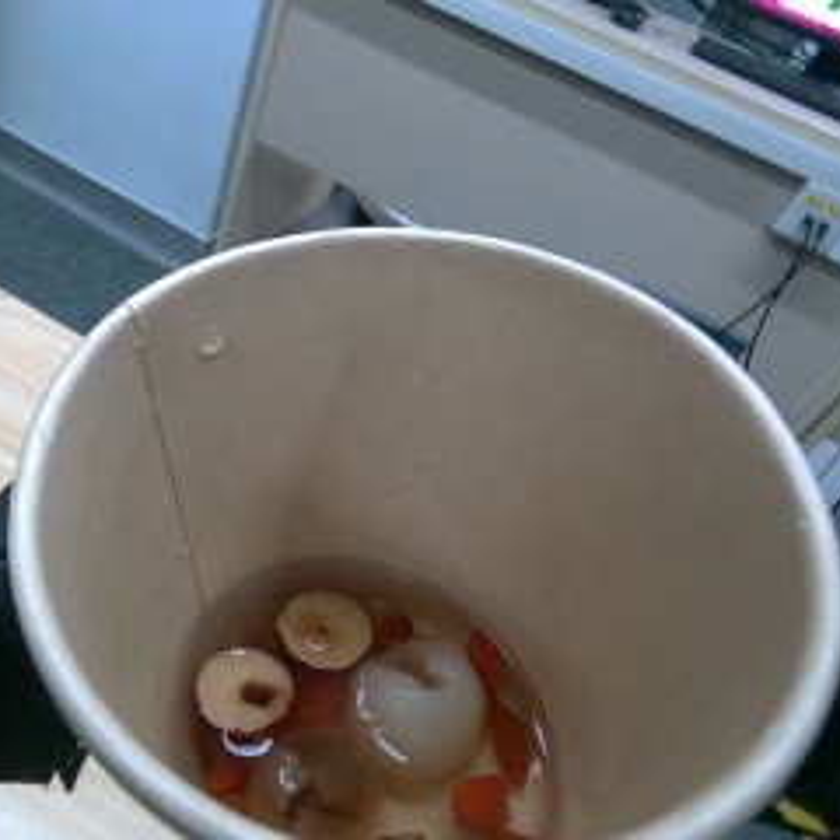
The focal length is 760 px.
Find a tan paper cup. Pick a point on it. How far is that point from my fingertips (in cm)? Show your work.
Where the fingertips would meet: pixel (373, 464), depth ~ 11.2 cm
Tan paper cup: pixel (411, 400), depth ~ 11.4 cm
Forward = object depth - fingertip depth = 11.4 - 11.2 = 0.2 cm
Right of the fingertips ~ 0.6 cm
Down from the fingertips ~ -0.9 cm
Total distance = sqrt(forward**2 + right**2 + down**2) = sqrt(0.2**2 + 0.6**2 + (-0.9)**2) = 1.1 cm
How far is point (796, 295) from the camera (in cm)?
122.3
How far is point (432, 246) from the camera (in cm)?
9.6
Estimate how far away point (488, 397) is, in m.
0.11
